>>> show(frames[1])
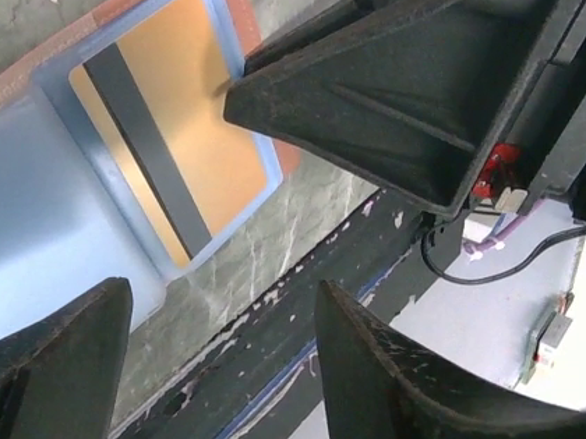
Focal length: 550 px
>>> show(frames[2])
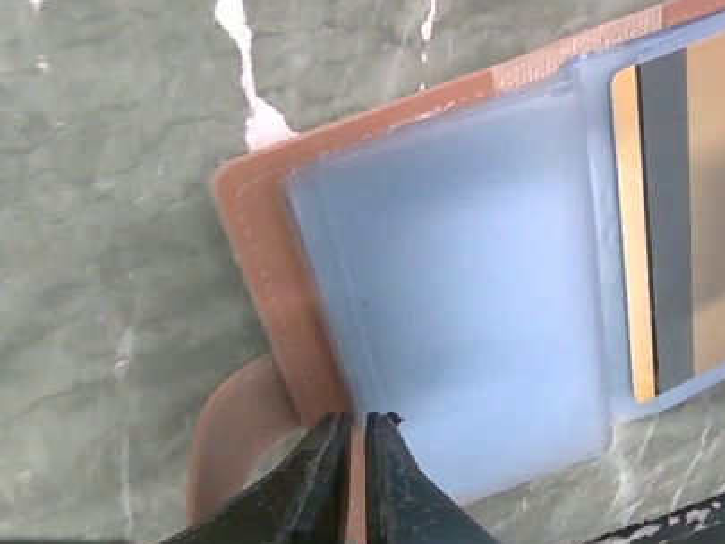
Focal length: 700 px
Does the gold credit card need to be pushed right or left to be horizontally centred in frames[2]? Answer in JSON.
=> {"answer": "left"}
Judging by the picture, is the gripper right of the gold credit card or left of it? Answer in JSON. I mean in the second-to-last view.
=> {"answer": "right"}
